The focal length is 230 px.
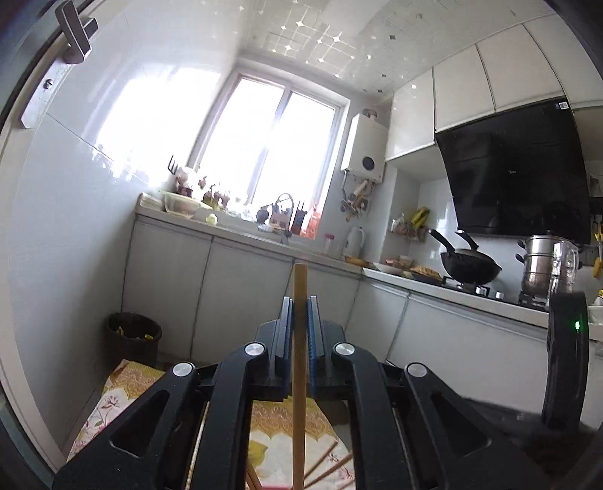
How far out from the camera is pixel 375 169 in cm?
170.8

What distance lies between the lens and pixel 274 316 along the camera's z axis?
3.646 feet

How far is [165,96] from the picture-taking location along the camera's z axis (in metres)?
0.702

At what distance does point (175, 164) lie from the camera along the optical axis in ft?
4.054

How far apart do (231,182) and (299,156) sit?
0.590m

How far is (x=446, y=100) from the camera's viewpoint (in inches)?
39.72

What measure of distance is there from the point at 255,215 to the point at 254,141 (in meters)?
0.613

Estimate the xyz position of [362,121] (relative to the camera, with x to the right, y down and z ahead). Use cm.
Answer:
(49.6, -101.8, 165.2)

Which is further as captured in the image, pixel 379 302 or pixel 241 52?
pixel 241 52

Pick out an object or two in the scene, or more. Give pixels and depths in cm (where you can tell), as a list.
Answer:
- wooden chopstick [300, 377]
- wok [471, 265]: 80.1 cm
- steel pot [543, 263]

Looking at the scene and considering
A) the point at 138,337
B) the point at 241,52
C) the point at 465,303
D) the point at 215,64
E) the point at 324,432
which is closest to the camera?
the point at 324,432

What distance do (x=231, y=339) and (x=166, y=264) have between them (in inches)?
18.73

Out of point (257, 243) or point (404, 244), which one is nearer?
point (257, 243)

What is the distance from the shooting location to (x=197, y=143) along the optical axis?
60.21 inches

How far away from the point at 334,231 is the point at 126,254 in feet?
4.632

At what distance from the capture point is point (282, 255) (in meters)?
1.109

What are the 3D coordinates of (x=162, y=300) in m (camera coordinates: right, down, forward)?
(-0.651, 0.251, 0.926)

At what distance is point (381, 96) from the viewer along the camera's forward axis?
1.715 metres
